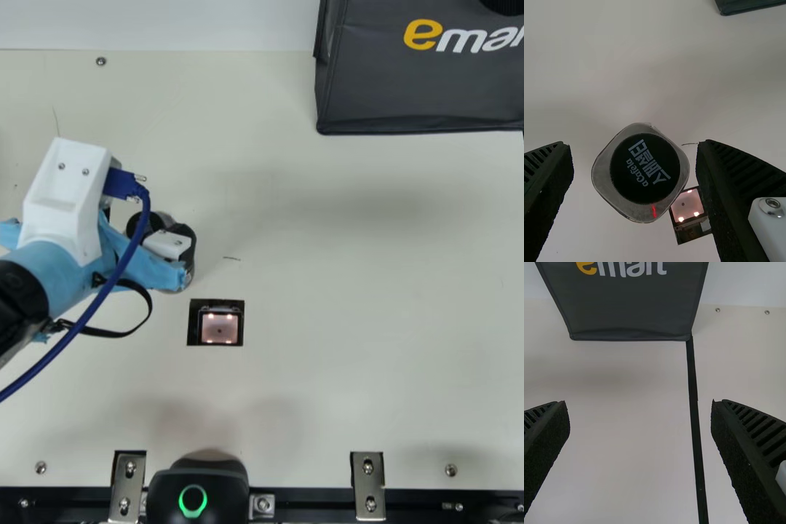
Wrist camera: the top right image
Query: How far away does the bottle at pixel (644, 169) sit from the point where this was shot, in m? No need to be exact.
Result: 0.11 m
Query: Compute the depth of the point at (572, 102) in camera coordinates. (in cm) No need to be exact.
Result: 29 cm
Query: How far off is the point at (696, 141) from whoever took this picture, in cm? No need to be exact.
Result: 29 cm
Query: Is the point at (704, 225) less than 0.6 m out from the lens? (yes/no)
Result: yes
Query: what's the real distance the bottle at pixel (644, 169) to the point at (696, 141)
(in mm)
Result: 190 mm
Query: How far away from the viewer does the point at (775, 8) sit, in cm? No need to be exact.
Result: 35 cm
